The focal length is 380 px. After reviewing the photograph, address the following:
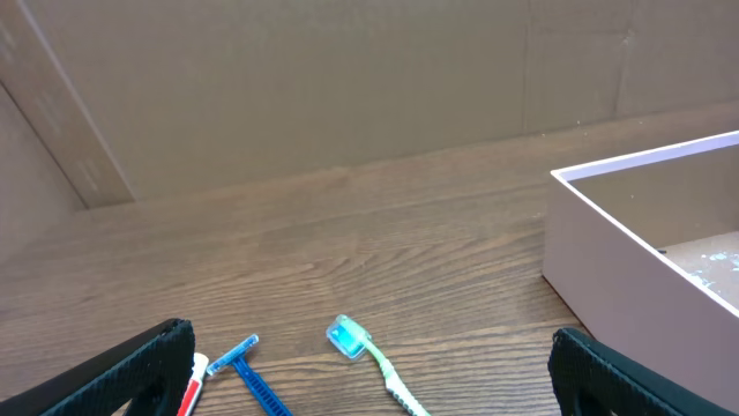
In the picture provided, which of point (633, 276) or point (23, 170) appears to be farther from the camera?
point (23, 170)

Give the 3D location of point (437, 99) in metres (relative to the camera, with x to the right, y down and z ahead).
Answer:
(0.100, -0.164, 0.565)

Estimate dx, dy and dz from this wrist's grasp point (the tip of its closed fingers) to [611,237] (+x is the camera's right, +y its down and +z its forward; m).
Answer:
(0.144, -0.017, 0.126)

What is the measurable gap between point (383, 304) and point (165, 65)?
46.0cm

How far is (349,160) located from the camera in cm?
61.1

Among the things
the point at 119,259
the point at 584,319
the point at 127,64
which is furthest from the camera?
the point at 127,64

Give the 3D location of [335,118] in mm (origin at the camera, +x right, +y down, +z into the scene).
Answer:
(-54, -139, 575)

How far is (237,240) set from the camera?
18.77 inches

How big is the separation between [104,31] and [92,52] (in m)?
0.036

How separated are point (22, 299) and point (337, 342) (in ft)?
1.374

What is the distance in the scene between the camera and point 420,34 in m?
0.516

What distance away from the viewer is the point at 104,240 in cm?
54.0

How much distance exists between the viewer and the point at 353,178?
0.573 meters

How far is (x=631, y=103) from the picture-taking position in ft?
1.895

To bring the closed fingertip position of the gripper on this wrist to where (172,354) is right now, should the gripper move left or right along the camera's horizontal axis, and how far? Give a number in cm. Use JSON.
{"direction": "left", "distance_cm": 4.5}

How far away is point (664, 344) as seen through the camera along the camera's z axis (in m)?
0.198

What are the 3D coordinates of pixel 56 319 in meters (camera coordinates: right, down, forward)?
(-0.340, 0.119, 0.400)

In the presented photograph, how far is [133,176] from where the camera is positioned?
61.8cm

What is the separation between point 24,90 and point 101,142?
0.113 metres

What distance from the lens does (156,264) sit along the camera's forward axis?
46.2 centimetres

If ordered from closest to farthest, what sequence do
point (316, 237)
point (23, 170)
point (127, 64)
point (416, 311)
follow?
point (416, 311)
point (316, 237)
point (127, 64)
point (23, 170)

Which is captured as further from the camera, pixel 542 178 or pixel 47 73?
pixel 47 73

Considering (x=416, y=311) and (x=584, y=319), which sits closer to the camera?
(x=584, y=319)

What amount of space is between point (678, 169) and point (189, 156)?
2.025 ft

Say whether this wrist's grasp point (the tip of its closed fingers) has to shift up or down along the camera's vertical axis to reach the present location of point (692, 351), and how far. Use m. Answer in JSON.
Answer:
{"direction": "down", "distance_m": 0.036}

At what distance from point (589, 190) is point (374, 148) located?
14.07 inches

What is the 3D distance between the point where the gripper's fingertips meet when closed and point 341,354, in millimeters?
220
